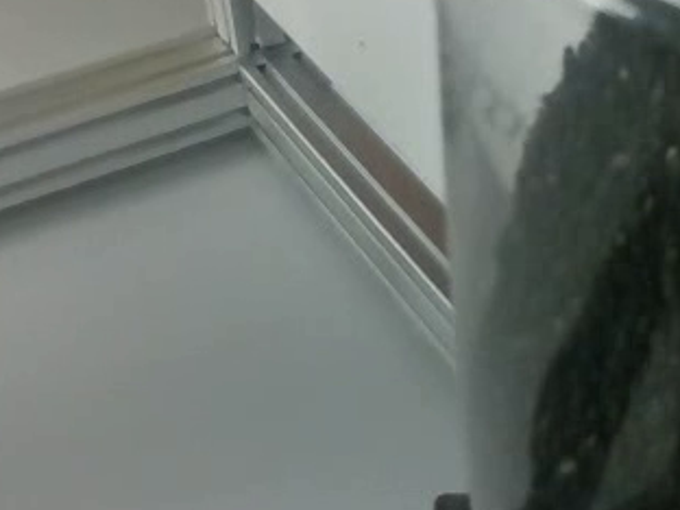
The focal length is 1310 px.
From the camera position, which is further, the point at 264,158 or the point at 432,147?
the point at 264,158

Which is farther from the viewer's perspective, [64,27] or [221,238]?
[64,27]

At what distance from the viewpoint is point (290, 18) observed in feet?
2.46

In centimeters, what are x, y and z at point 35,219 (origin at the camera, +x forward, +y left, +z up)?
(97.4, 21.6, 2.5)

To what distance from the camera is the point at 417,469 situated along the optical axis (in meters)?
0.76

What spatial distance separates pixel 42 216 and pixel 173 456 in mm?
264

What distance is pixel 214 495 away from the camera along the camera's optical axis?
2.499 ft

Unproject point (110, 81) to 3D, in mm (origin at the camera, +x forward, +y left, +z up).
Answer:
(1004, 168, 128)

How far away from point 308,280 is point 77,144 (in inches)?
8.20

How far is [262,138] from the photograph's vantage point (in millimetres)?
1021

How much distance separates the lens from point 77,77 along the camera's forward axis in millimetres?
1007

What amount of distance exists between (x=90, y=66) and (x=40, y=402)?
295mm

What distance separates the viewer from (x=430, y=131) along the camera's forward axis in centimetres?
61.6

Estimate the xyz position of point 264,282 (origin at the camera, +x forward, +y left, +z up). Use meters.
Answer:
(0.905, 0.051, -0.019)

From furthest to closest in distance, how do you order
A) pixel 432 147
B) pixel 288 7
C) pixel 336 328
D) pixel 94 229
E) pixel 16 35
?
pixel 16 35
pixel 94 229
pixel 336 328
pixel 288 7
pixel 432 147

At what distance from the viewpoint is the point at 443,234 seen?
844 millimetres

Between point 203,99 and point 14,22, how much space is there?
0.825ft

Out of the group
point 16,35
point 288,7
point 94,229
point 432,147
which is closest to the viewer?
point 432,147

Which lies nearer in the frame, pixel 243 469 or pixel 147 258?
pixel 243 469

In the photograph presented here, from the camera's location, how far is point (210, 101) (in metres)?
1.02

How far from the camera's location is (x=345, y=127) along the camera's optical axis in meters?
0.95

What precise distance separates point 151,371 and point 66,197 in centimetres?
20.5

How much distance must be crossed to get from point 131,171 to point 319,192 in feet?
0.54
